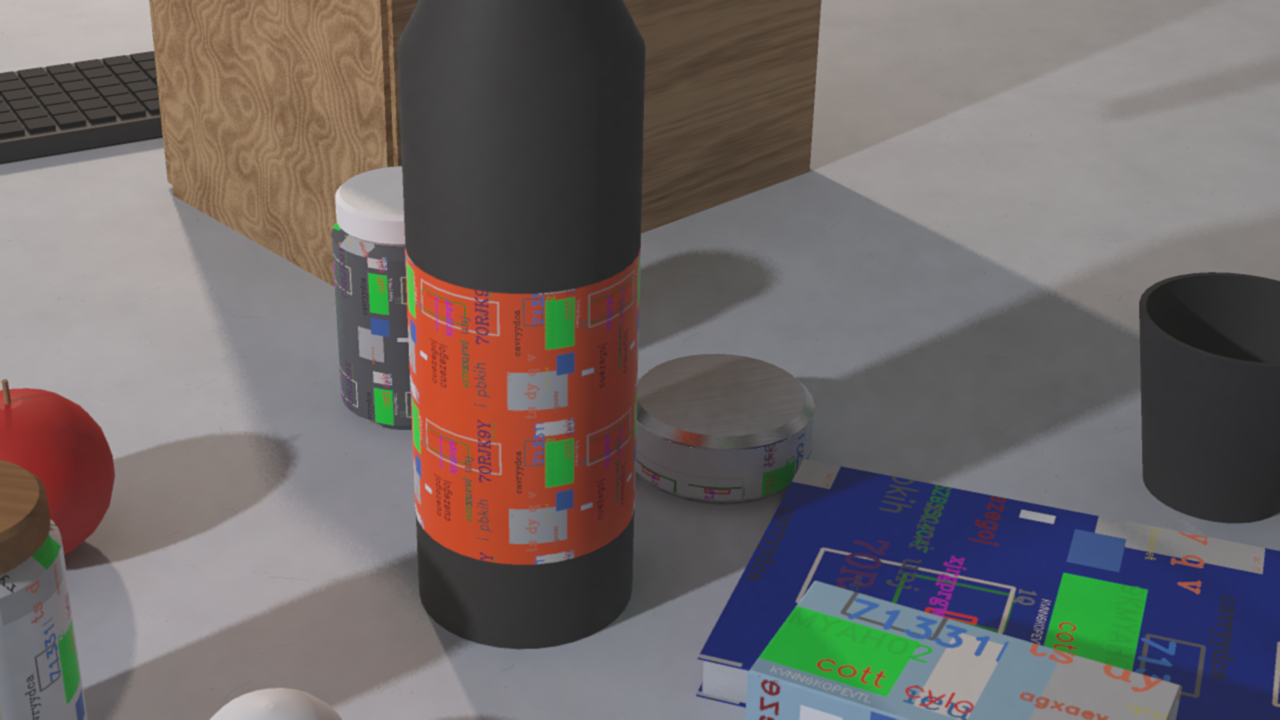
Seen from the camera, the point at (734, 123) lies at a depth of one hundred twelve centimetres.
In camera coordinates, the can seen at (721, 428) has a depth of eighty-three centimetres.
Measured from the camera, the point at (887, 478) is eighty-three centimetres away.
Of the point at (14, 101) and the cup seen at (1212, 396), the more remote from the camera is the point at (14, 101).
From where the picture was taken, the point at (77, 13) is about one hundred forty-four centimetres away.
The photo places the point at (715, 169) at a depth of one hundred thirteen centimetres.
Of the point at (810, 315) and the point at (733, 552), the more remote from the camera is the point at (810, 315).
